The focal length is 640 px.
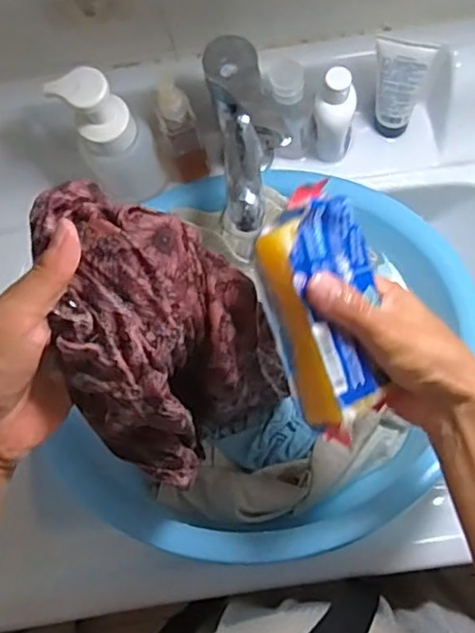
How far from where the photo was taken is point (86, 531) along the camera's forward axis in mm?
598

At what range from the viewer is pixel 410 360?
0.35 metres

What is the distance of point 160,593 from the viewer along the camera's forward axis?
569mm

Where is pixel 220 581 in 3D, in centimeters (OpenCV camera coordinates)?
(-1.4, 23.3, 55.8)

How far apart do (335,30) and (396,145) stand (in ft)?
0.42

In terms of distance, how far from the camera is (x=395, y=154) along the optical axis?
0.66 meters

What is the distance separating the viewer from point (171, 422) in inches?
13.38

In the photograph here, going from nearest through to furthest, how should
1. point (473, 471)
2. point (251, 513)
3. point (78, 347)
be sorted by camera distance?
point (78, 347), point (473, 471), point (251, 513)

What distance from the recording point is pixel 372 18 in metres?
0.60

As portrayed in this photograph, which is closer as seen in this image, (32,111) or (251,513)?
(251,513)

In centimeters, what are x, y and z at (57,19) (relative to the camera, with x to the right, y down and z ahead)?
(-14.8, -24.6, 56.3)

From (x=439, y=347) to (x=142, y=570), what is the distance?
364mm

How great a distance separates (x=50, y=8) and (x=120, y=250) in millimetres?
326

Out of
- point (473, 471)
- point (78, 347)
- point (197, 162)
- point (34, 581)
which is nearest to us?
point (78, 347)

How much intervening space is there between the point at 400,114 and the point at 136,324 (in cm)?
40.4

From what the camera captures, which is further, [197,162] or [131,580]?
[197,162]

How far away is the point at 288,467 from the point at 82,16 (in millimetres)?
408

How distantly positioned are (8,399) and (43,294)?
0.05 meters

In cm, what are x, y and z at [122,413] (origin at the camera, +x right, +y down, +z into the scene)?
(-5.8, 5.0, 33.2)

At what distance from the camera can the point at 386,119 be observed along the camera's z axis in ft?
2.05

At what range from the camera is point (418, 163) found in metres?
0.65

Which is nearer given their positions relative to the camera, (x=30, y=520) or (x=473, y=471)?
(x=473, y=471)

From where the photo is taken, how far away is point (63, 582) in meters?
0.58
